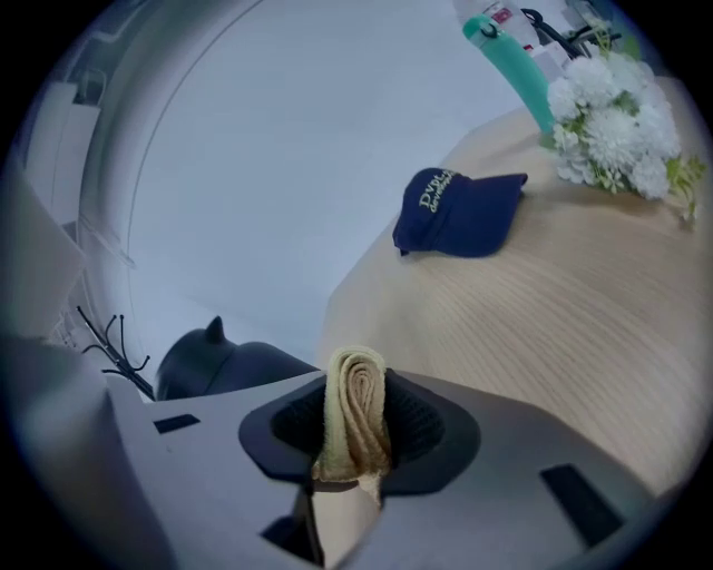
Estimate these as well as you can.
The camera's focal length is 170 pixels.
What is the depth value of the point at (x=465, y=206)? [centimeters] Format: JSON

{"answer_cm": 19.1}

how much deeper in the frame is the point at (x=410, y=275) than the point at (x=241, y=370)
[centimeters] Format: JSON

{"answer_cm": 20.2}

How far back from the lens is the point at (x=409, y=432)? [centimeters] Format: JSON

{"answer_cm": 6.7}

